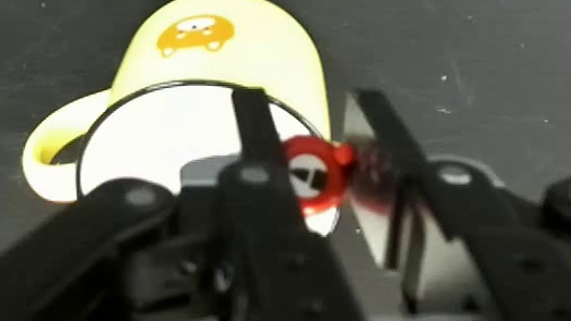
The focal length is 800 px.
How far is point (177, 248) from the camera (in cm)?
11.8
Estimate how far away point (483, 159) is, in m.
0.366
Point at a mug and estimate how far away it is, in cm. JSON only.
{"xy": [221, 41], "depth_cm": 29.0}
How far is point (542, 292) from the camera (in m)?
0.092
